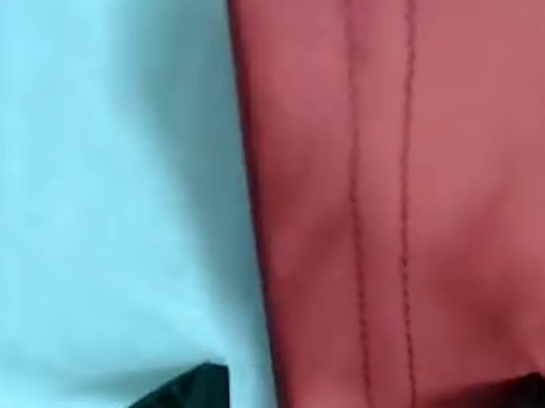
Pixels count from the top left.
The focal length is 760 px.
What distance is there between the spot at pixel (x=485, y=135) and the spot at pixel (x=105, y=295)? I need it in inches. Answer in JSON.
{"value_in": 2.3}
Tell me the distance from the camera to the spot at pixel (x=424, y=341). I need it in inches. Answer in JSON.
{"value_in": 4.5}
Give the depth of the spot at pixel (x=294, y=4) relative to the camera. I need it in inches. Answer in JSON.
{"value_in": 3.9}
